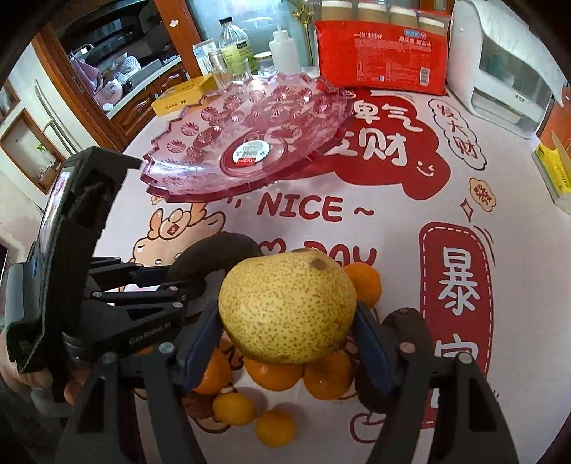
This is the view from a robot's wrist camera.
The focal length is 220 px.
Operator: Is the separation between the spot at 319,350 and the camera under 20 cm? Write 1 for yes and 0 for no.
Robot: 1
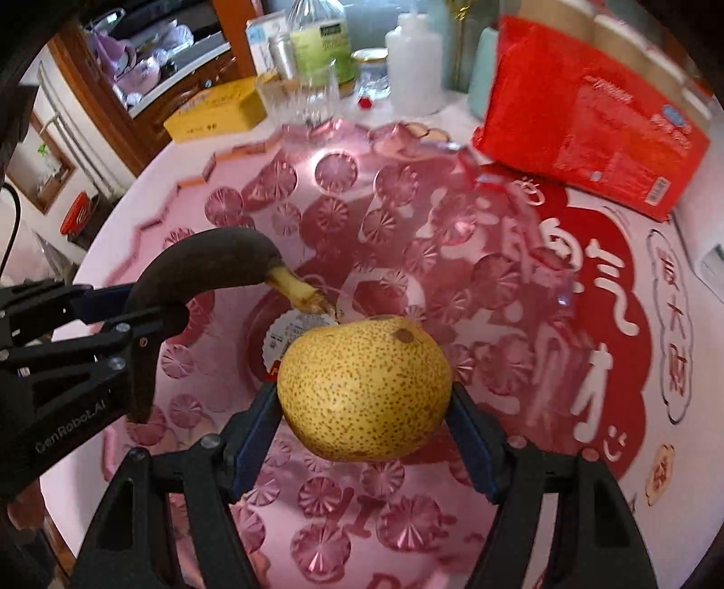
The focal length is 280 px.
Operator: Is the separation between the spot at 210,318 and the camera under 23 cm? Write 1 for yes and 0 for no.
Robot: 1
